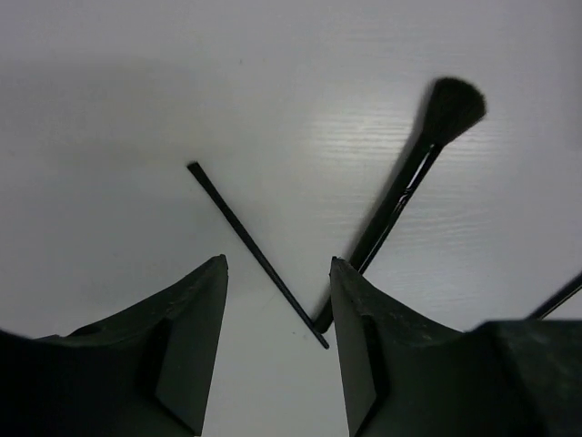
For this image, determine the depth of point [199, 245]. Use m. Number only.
0.233
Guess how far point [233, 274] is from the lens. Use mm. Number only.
241
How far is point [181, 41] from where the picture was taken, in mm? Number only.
200
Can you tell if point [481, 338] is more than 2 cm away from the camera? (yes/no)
yes
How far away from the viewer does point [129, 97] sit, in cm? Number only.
20.5
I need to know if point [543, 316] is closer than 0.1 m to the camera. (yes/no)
no
